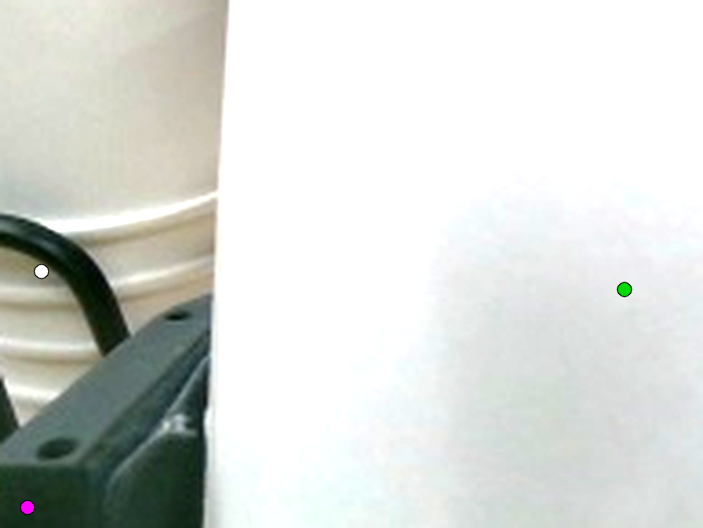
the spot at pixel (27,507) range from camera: 7 cm.
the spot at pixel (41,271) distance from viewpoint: 18 cm.
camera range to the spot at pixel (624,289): 5 cm.
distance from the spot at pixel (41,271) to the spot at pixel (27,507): 12 cm.
